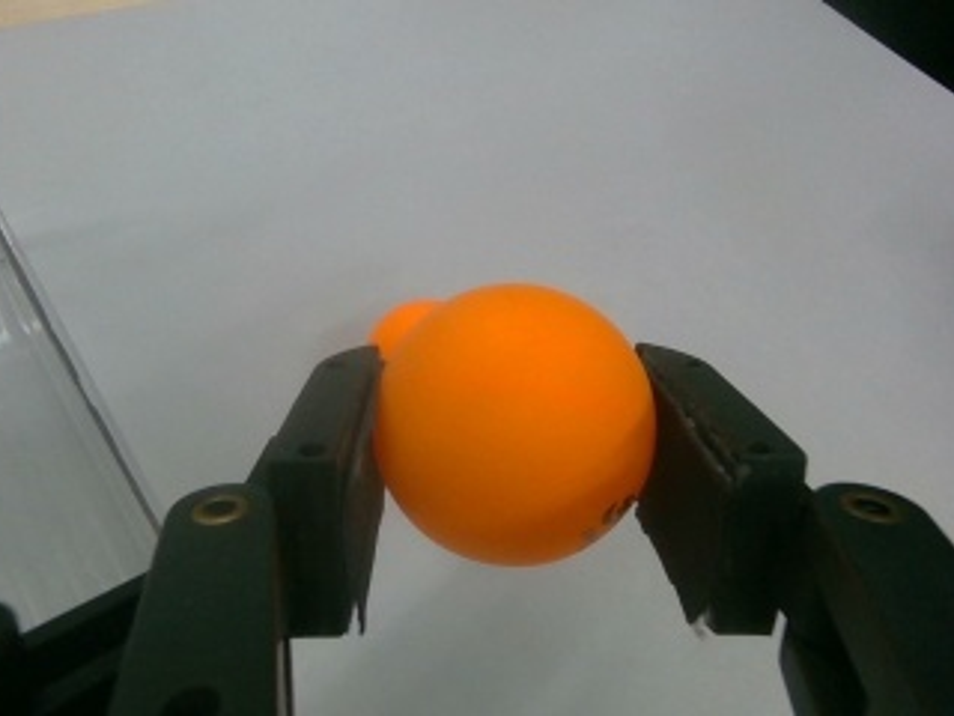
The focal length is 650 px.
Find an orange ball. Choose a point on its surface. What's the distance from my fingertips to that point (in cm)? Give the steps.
Where the fingertips would meet: at (499, 401), depth ≈ 11.4 cm
Orange ball: at (517, 404), depth ≈ 6.8 cm
Forward = object depth − fingertip depth = 6.8 − 11.4 = -4.6 cm
Right of the fingertips ≈ -0.2 cm
Down from the fingertips ≈ -0.3 cm
Straight-line distance = √(forward² + right² + down²) = √((-4.6)² + (-0.2)² + (-0.3)²) = 4.6 cm
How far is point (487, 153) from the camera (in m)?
0.30
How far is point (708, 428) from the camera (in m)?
0.07
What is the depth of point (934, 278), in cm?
33.2
